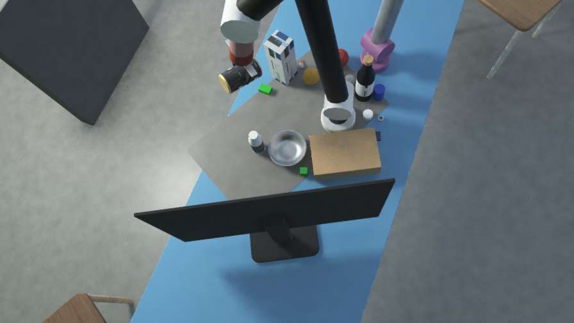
### How far back is the spot at <223, 109> relative to the bottle located at <365, 80>, as seen by the camera in metres? Tell me briefly.
The spot at <223, 109> sits 1.1 m further back.

### Distance of the box located at <281, 57> from the lens in metres? Tell me briefly.
It's about 1.4 m away.

### The box located at <281, 57> to the bottle located at <365, 80>, how far in metres? Tell me briefly.
Best guess: 0.3 m.

### Does the spot at <385, 30> appear deeper in the image than the spot at <470, 261>? Yes or no?
No.

